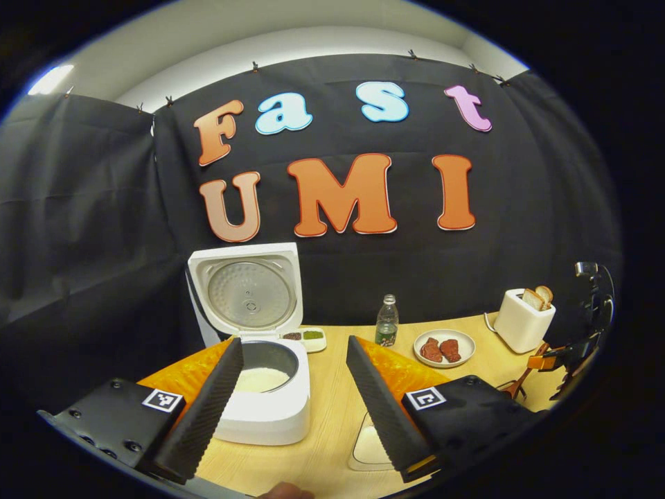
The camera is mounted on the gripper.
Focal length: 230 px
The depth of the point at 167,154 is 82.7 centimeters.
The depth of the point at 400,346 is 62.5 centimeters.
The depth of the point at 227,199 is 83.5 centimeters.
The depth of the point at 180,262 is 94.5 centimeters.
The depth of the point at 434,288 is 74.3 centimeters.
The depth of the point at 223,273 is 42.3 centimeters.
